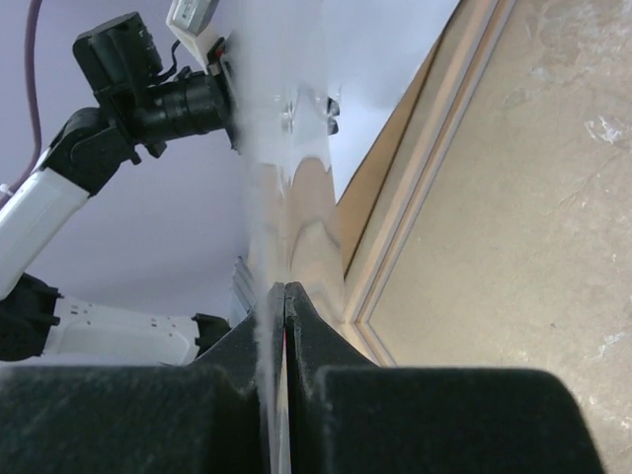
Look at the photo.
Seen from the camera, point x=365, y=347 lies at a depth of 469 mm.
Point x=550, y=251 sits 309 mm from the camera.
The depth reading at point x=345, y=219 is 551 mm.
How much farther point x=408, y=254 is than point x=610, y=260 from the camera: 170 mm.
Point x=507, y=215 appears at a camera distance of 343 mm.
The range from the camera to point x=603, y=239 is 278 mm.
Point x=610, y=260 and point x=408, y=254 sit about 191 mm from each other.
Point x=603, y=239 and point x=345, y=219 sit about 310 mm from each other.
